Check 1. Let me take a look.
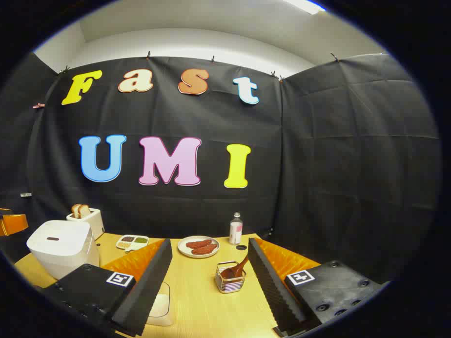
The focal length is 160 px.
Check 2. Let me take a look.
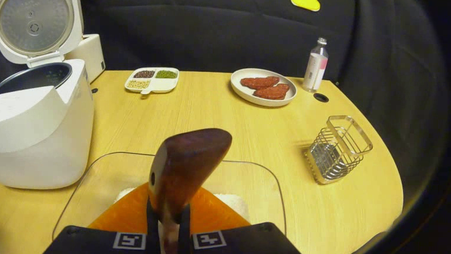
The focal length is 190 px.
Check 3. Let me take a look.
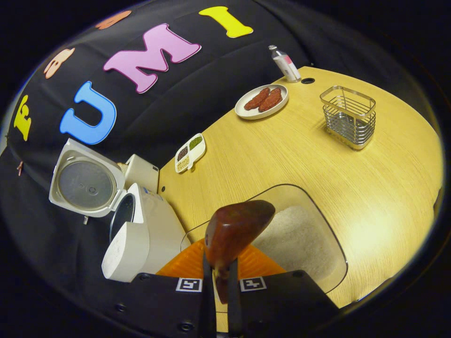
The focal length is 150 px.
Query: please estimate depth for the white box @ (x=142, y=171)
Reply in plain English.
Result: Roughly 55.0 cm.
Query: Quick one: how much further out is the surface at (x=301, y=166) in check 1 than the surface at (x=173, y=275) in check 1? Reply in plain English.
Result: 59.9 cm.
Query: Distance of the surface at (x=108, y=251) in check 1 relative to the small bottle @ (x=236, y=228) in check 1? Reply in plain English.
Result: Approximately 63.9 cm.
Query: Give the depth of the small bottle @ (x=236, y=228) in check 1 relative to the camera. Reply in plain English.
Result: Depth: 71.8 cm.
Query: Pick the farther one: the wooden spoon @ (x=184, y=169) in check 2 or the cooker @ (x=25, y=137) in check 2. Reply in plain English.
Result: The cooker.
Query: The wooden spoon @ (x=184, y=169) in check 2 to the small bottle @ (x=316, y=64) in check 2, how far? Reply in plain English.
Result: Somewhere around 60.9 cm.
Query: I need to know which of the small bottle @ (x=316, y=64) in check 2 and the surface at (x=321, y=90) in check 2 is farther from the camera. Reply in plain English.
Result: My answer is the surface at (x=321, y=90) in check 2.
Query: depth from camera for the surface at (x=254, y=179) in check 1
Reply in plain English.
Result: I'd estimate 107.4 cm.
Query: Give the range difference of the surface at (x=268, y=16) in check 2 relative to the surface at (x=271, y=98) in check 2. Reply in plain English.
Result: My estimate is 11.1 cm.
